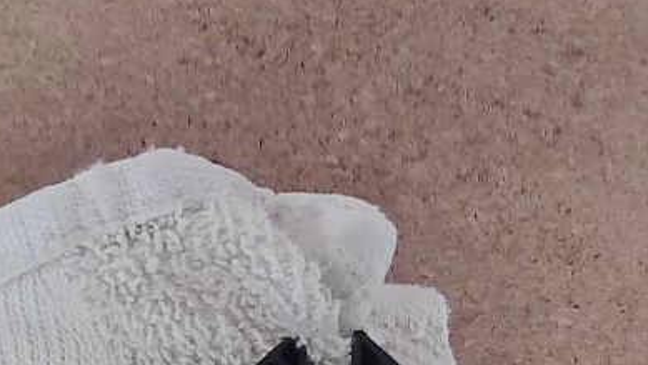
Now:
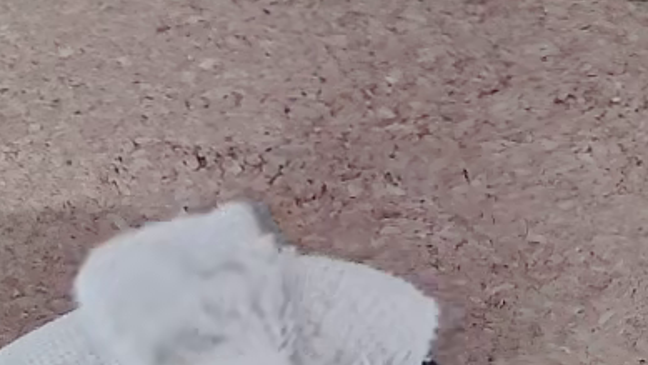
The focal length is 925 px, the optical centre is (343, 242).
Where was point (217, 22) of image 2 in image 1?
[225, 66]
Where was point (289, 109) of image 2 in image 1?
[263, 141]
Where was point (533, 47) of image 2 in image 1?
[448, 133]
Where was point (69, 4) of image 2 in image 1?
[116, 26]
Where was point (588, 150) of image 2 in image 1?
[474, 216]
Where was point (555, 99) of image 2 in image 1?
[457, 174]
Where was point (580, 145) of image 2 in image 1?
[469, 211]
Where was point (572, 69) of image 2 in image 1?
[473, 154]
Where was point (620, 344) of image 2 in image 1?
out of view
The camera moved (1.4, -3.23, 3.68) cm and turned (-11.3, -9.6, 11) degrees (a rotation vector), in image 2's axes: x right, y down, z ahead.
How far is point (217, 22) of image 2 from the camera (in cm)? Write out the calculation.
In image 1: (225, 66)
Lens distortion: too large to triangulate
Estimated depth ≈ 12.4 cm
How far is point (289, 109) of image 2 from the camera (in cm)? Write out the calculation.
In image 1: (263, 141)
Lens distortion: small
With the camera's turn undone = (263, 141) rotated by (11.3, 9.6, -11) degrees = (381, -46)
Disparity in y = -46 − 109 = -155 px
Pixels from centre = -46 − 242 = -288 px
Depth = (focal length × move down − pixels from centre × move ahead) / disparity = (925 × (-3.23) − (-288) × 3.68) / (-155) = (-2987.75 − (-1059.84)) / (-155) = -1927.91 / (-155) = 12.4 cm
